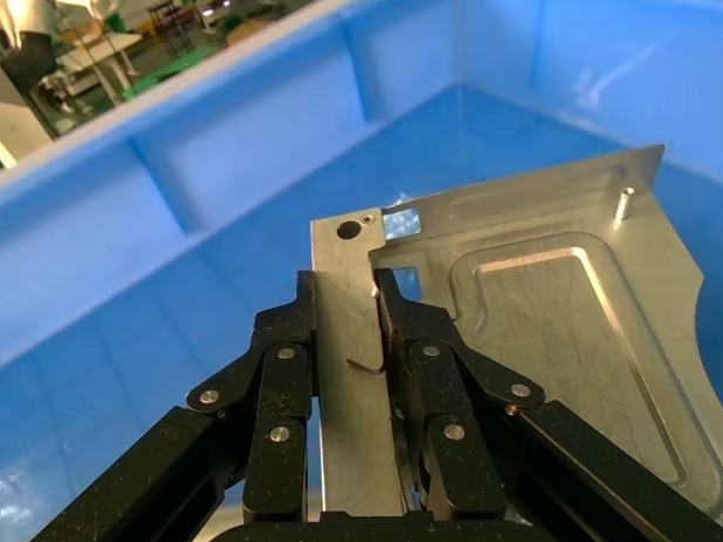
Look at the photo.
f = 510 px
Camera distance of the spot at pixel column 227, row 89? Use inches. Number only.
9.0
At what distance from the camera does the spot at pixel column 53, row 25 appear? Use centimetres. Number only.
224.0
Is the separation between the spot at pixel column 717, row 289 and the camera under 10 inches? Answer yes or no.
Yes
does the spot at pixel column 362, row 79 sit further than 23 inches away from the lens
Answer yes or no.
No
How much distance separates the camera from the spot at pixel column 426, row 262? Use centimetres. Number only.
18.2
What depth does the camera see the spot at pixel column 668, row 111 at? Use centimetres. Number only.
22.6
